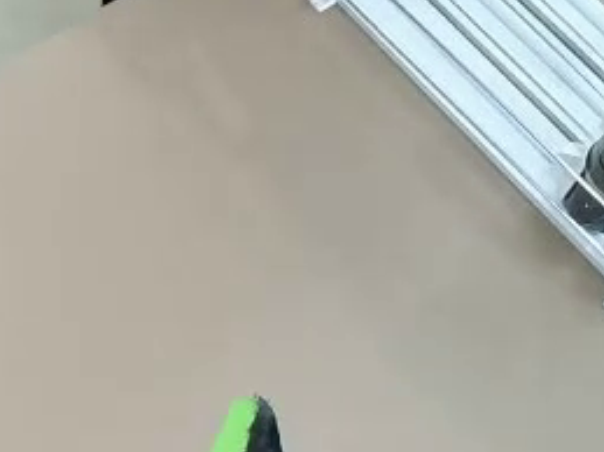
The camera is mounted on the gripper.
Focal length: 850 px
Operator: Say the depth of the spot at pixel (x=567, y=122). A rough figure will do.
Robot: Depth: 27 inches.
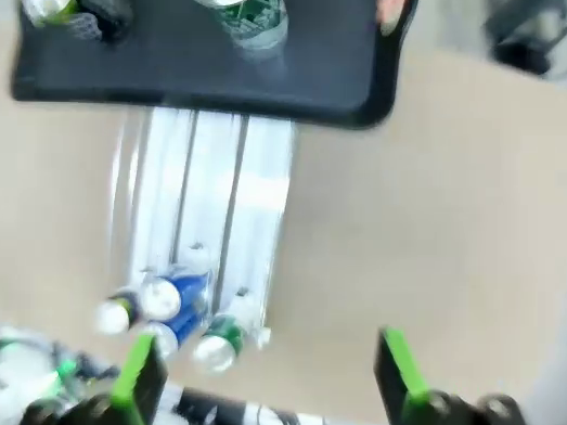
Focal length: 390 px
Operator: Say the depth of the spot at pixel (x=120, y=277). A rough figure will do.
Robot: Depth: 23 inches.
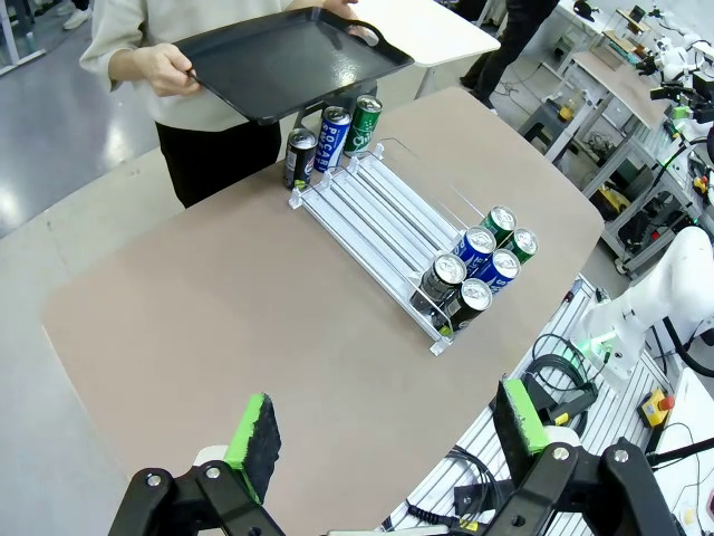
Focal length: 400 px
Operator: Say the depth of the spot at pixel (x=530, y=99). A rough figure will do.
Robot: Depth: 116 inches.
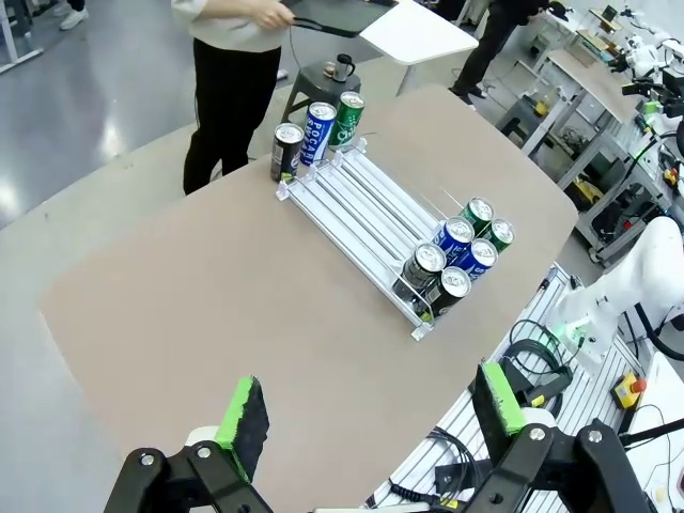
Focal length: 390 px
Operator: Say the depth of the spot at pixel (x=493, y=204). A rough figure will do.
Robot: Depth: 35 inches.
